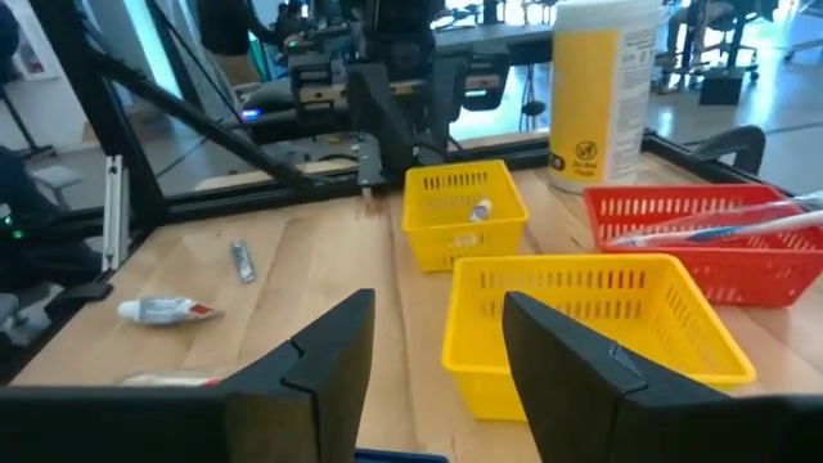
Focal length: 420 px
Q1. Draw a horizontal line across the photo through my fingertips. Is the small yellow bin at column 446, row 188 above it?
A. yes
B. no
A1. A.

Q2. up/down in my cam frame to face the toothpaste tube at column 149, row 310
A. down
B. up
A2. A.

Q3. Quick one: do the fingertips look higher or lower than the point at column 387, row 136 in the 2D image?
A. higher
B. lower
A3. B.

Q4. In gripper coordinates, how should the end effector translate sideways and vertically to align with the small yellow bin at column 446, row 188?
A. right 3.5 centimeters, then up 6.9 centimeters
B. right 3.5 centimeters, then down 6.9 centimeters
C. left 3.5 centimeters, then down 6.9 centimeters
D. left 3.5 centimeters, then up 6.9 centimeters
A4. B.

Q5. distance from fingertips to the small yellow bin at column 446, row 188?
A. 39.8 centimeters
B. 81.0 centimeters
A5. A.

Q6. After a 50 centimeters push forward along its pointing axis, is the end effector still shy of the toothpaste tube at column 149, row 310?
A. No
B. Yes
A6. A.

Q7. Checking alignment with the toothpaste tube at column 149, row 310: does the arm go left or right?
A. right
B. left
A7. B.

